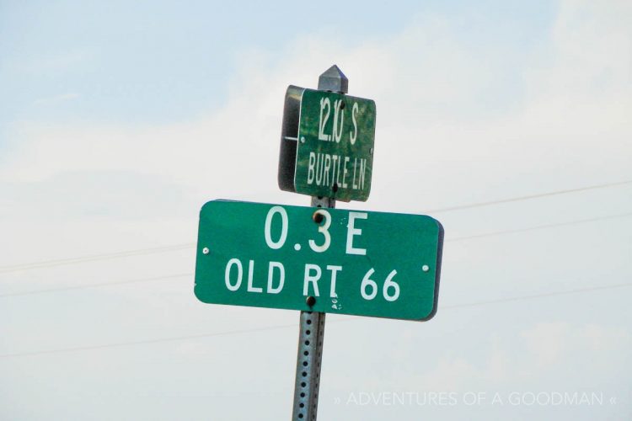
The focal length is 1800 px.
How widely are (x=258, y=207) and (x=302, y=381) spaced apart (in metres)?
0.67

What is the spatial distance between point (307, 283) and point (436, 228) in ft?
1.65

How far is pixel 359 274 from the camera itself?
640cm

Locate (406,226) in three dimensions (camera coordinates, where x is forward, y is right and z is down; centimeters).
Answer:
(640, 32, 6)

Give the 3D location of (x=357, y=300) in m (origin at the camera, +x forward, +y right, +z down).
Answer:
(6.39, 0.15, 0.32)

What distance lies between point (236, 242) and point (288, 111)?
595 millimetres

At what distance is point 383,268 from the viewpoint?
6418 mm

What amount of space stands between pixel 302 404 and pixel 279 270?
505 millimetres

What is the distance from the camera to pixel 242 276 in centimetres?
648

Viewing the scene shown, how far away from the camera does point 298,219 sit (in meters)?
6.50

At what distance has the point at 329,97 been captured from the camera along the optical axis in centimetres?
668

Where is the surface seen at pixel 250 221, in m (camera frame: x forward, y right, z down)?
(6.55, -0.24, 0.04)

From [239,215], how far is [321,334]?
1.75ft

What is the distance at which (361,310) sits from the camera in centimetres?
639

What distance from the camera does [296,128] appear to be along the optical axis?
6855 mm

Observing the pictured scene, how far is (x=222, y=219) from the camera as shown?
660 cm

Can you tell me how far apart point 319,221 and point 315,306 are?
316mm

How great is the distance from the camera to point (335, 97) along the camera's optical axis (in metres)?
6.70
